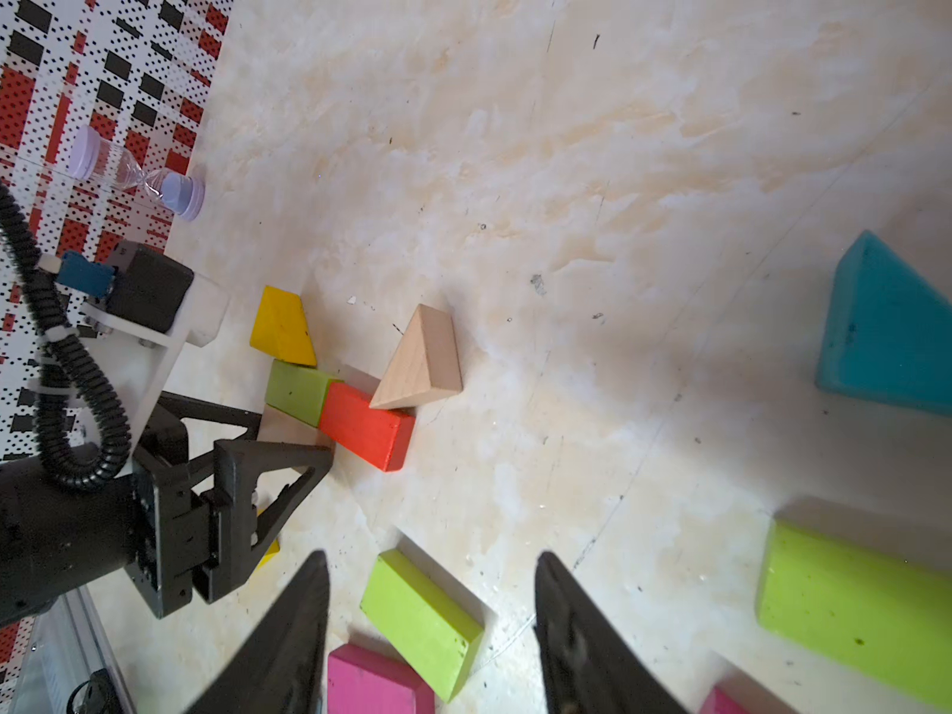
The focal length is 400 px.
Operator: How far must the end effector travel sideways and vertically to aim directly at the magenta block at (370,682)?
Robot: Left by 27 millimeters, down by 140 millimeters
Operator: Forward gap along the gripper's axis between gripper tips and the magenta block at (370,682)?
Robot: 47 millimeters
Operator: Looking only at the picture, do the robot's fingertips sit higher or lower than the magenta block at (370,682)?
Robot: Higher
